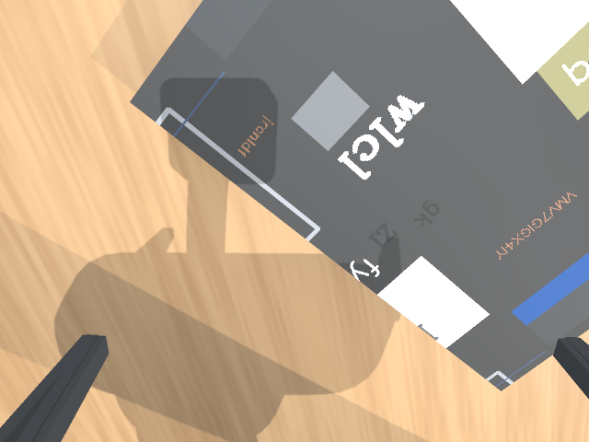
do i go right to grab the book? (Y/N)
Y
Which of the two, the spot at (175, 183) or the spot at (112, 357), is closer to the fingers of the gripper?
spot at (175, 183)
What distance is the spot at (568, 44) from the robot's fingertips? Measure in mm.
143
Is the book higher or lower than the gripper's aim point in the wrist camera, and by what distance? Measure in mm. Use signs: + is up.
11
Need depth of the book from the camera. Measure in mm.
171
